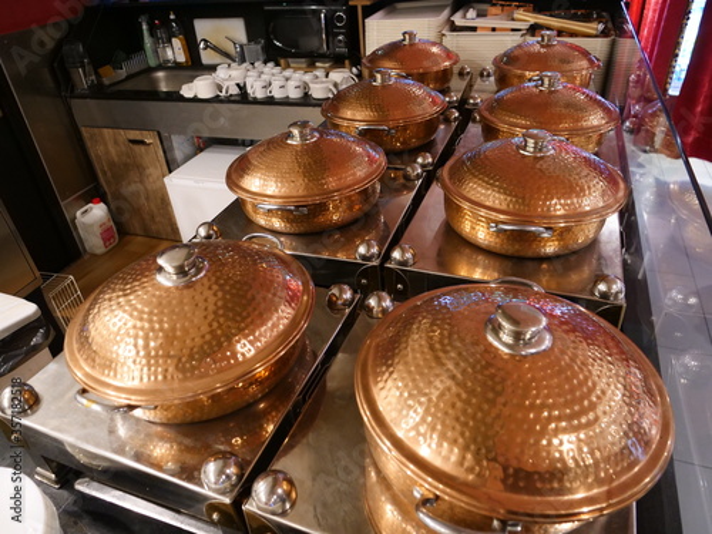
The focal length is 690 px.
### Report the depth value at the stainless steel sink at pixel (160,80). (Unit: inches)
112 in

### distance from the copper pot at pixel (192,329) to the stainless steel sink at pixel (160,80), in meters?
1.99 m

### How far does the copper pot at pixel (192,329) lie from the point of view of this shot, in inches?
45 in

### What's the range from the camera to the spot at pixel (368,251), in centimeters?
142 cm

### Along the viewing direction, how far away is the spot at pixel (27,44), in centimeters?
242 cm

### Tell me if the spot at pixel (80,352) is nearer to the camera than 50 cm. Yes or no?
no

